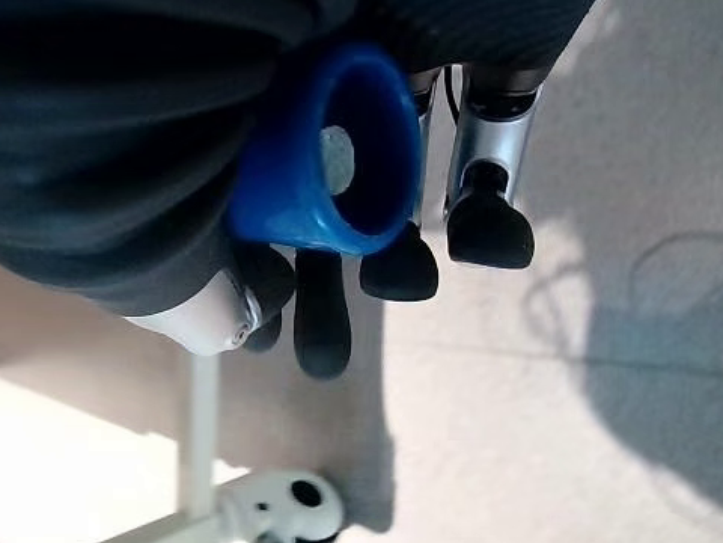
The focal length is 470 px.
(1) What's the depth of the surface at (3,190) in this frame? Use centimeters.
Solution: The camera is 5.4 centimeters from the surface at (3,190).
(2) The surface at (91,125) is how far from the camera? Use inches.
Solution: About 2.0 inches.
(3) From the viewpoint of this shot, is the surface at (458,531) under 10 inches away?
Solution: no
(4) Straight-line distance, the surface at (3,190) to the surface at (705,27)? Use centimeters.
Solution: Close to 54.4 centimeters.
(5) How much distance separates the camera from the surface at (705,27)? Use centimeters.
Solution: 44.1 centimeters or so.
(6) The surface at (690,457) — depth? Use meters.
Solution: It's roughly 0.422 meters from the lens.
